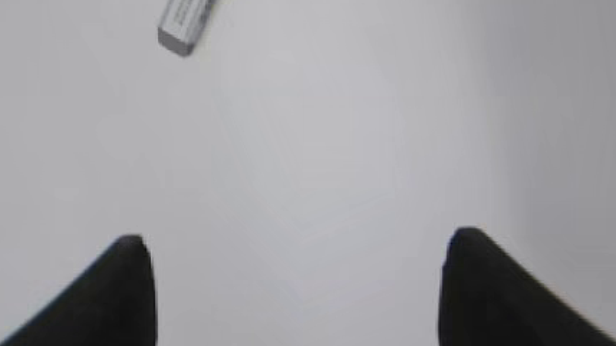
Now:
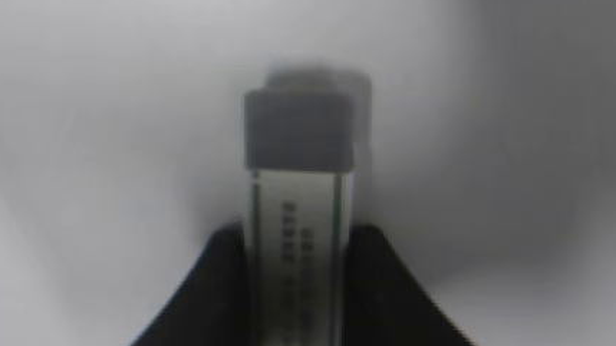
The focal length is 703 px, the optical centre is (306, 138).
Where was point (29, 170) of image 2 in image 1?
out of view
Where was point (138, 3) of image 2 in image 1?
out of view
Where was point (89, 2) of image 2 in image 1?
out of view
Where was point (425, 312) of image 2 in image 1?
on the gripper
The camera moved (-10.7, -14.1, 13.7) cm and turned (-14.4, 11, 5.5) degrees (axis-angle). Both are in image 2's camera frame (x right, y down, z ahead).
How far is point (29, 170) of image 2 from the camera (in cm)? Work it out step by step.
Same point in image 1: out of view, so can't triangulate
Estimated depth ≈ 10.4 cm
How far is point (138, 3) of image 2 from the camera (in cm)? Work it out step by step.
Same point in image 1: out of view, so can't triangulate
Estimated depth ≈ 9.1 cm
